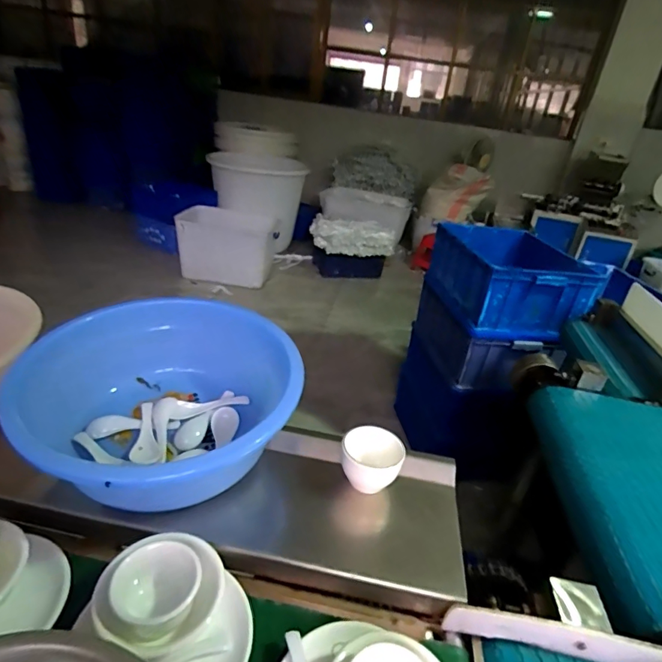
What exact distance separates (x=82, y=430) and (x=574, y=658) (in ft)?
2.04

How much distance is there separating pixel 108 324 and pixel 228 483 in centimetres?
28.4

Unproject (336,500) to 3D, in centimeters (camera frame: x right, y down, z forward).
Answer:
(0.6, 21.2, 56.4)

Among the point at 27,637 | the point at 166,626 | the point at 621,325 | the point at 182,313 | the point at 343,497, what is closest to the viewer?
the point at 27,637

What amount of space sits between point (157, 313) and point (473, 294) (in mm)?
1174

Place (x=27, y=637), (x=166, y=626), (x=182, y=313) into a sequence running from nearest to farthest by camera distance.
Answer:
(x=27, y=637) < (x=166, y=626) < (x=182, y=313)

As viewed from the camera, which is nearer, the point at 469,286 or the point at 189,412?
the point at 189,412

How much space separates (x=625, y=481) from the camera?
713 millimetres

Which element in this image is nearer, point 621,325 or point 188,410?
point 188,410

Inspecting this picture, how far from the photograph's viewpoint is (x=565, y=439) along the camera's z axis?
0.80 meters

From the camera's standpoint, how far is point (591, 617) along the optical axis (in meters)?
0.46

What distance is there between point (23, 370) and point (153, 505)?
9.09 inches

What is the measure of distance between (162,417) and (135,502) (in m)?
0.13

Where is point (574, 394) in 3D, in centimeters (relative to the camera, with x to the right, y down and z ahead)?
(49.6, 12.9, 92.5)

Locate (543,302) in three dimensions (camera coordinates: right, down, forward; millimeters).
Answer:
(690, -92, 1471)

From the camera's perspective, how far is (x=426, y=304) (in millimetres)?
1952

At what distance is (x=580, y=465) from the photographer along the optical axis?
0.74 meters

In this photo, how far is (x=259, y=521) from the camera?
52.7 cm

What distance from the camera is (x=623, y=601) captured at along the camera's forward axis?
55.7 cm

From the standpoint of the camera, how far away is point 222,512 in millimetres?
521

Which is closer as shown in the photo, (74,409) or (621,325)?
(74,409)

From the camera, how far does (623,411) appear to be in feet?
2.96

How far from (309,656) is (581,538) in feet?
1.51
